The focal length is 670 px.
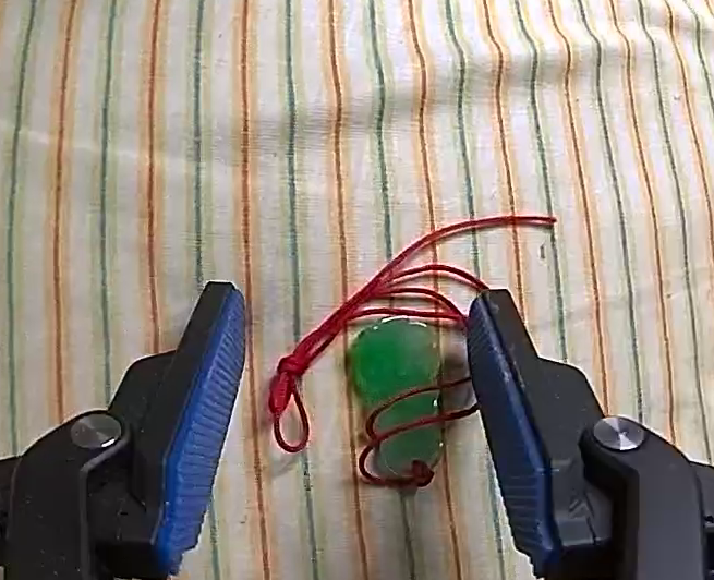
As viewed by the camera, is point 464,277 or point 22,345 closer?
point 22,345

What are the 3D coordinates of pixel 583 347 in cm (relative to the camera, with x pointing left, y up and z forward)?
(-4.9, -1.4, 14.2)

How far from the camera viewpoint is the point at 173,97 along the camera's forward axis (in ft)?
0.419

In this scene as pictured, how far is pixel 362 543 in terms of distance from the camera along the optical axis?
126 millimetres

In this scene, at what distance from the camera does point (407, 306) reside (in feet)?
0.441

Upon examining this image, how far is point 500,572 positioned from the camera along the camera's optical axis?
131 millimetres

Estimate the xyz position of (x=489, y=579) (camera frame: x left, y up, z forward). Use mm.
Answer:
(-27, -62, 131)

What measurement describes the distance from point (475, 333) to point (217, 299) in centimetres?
4.6

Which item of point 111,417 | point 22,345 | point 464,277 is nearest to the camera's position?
point 111,417

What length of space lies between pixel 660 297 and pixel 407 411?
67mm

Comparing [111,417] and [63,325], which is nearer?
[111,417]

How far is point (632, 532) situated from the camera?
0.068 meters

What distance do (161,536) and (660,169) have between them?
0.454ft

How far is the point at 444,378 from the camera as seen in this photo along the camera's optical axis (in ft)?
0.440

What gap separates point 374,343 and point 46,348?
0.063 meters

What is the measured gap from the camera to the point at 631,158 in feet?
0.498

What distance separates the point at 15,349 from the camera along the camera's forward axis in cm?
11.5

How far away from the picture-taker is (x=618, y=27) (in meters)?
0.157

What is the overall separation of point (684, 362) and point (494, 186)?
0.210 ft

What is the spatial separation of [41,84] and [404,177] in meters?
0.078

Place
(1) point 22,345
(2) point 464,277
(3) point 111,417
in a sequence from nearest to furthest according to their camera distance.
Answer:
1. (3) point 111,417
2. (1) point 22,345
3. (2) point 464,277

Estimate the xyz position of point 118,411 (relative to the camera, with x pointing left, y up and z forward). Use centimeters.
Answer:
(3.3, -1.8, 9.1)

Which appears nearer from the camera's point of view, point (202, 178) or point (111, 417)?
point (111, 417)
